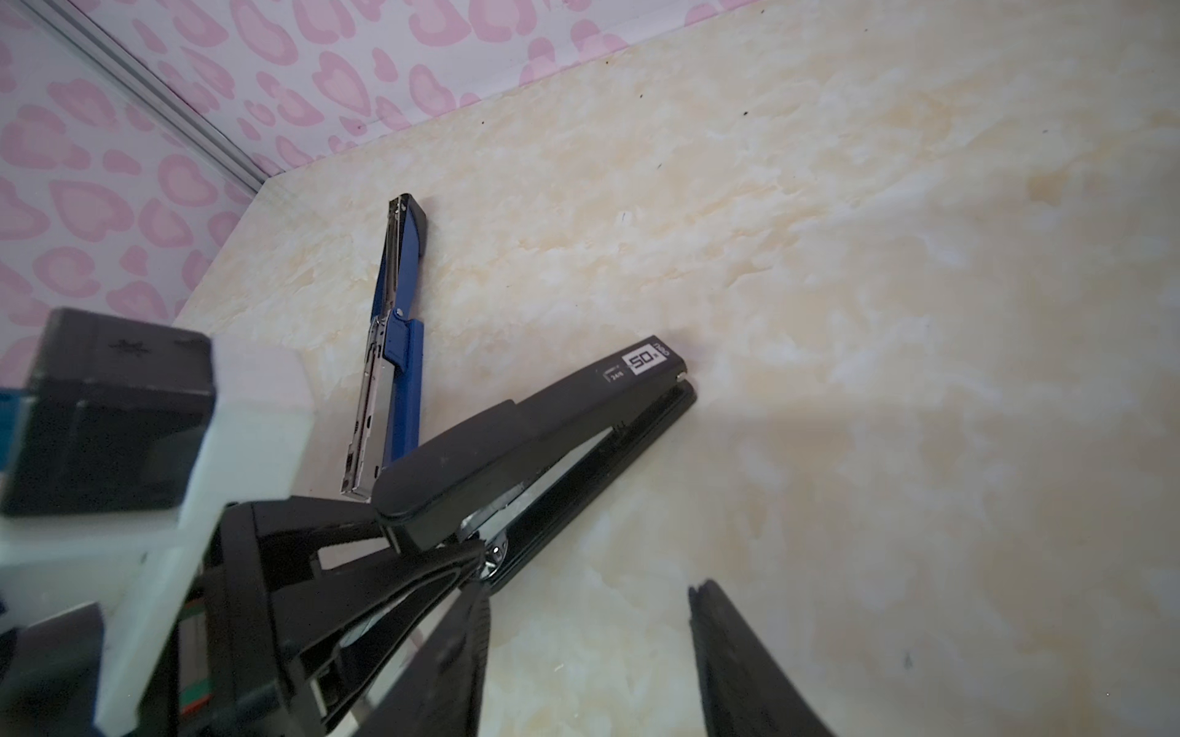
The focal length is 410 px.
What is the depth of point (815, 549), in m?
0.173
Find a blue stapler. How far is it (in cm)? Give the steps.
Location: (383, 428)
Edges: (366, 343), (422, 352)
Apparent size = sqrt((422 - 366)^2 + (352 - 343)^2) = 57 px
Physical size ≈ 4.1 cm
Distance from the camera = focal length * physical size / apparent size = 410 * 4.1 / 57 = 29.5 cm
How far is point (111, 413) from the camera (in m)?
0.074
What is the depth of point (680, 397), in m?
0.215
